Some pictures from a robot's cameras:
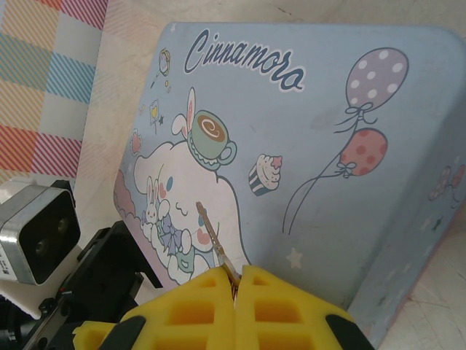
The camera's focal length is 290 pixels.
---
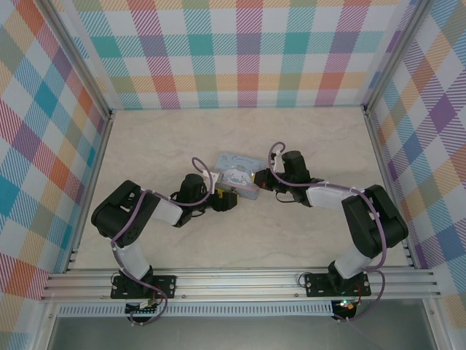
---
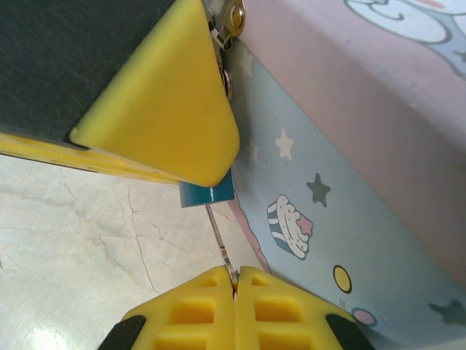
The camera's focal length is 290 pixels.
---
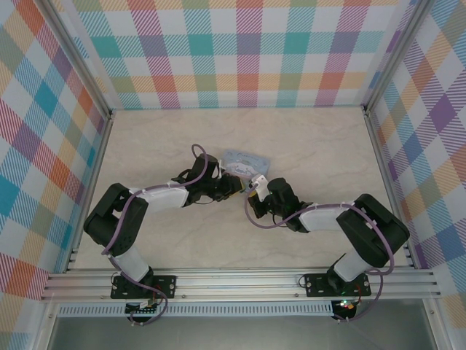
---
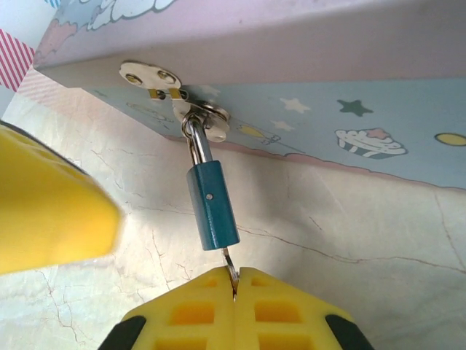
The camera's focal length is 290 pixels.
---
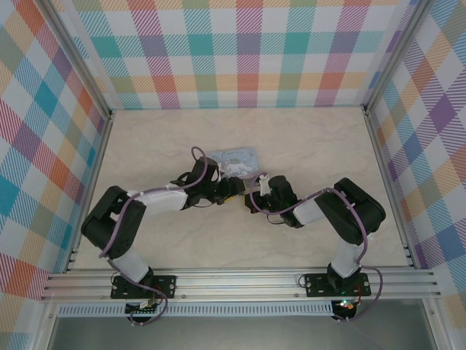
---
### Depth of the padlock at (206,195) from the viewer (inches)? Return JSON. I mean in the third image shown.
{"answer_in": 3.1}

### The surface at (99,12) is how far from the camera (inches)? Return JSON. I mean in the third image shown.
{"answer_in": 1.7}

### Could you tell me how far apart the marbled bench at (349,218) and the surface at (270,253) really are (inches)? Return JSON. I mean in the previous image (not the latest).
{"answer_in": 1.3}

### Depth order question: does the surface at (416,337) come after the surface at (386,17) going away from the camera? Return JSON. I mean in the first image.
{"answer": false}

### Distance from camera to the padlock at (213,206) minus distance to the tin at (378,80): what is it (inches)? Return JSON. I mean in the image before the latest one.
{"answer_in": 1.3}

